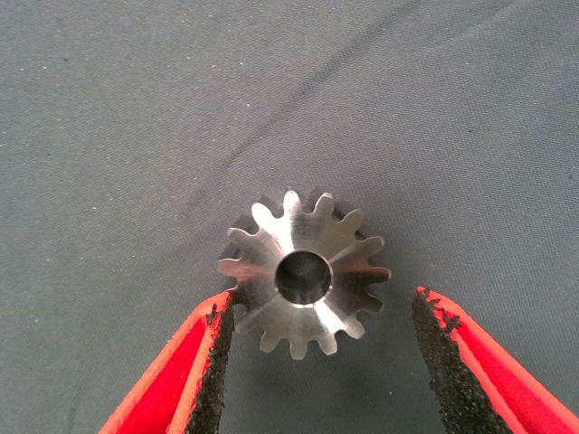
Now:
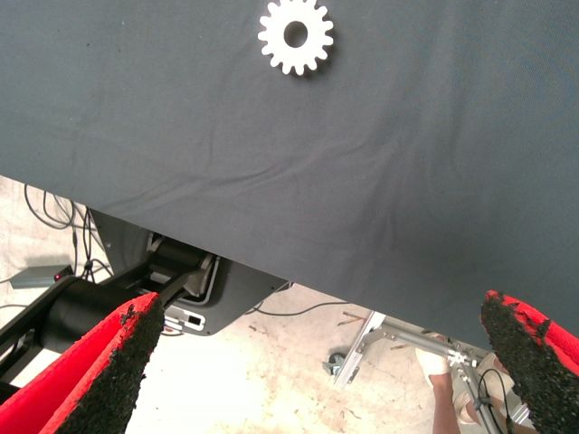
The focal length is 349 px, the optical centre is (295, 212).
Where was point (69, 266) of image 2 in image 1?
out of view
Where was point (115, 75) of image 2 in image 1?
out of view
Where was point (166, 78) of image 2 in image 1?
[2, 267]
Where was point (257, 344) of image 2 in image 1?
out of view
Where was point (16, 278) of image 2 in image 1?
out of view
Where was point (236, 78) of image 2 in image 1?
[159, 295]
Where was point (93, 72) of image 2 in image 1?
out of view
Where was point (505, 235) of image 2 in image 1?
out of view
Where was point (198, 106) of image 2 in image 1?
[63, 335]
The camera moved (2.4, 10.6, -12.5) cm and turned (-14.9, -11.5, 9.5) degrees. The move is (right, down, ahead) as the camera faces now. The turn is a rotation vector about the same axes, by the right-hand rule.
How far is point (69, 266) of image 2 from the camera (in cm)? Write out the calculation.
Match in image 1: out of view, so can't triangulate
Estimated depth ~ 125.0 cm
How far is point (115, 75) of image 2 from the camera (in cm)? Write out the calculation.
Match in image 1: out of view, so can't triangulate
Estimated depth ~ 27.2 cm
